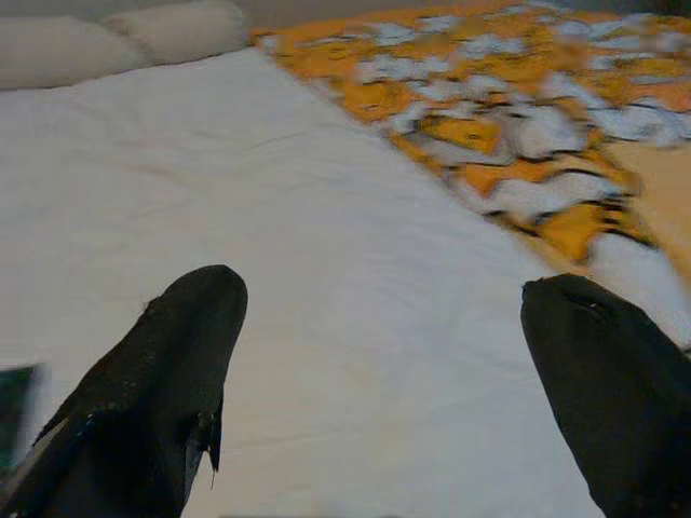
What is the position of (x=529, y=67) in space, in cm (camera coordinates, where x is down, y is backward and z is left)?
(-34.2, -77.4, -31.9)

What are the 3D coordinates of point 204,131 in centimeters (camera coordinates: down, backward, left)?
(-19.2, -65.1, 21.4)

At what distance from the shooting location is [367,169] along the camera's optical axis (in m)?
0.534

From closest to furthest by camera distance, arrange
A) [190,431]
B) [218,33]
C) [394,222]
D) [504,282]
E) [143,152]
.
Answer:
[190,431], [504,282], [394,222], [143,152], [218,33]

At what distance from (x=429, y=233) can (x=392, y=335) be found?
13.5cm

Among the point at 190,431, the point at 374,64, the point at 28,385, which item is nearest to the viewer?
the point at 190,431

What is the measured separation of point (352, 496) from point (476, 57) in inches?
32.34

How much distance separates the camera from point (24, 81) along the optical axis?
2.826ft

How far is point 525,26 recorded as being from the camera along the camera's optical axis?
99.2 centimetres

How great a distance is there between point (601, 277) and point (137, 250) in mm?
416

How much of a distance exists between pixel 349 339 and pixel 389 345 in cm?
3.0

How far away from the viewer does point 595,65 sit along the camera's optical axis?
0.772m

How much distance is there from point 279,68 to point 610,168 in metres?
0.639

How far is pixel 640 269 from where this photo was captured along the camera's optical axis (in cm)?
34.9

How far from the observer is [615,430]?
70mm

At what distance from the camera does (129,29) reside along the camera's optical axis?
930 millimetres

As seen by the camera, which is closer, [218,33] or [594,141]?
[594,141]

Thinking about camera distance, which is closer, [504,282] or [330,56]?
[504,282]

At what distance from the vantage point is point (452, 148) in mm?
545

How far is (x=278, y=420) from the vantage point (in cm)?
28.1

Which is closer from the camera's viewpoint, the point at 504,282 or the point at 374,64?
the point at 504,282

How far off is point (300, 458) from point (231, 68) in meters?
0.833

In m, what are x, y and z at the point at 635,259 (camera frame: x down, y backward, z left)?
(-0.001, -0.353, -0.230)
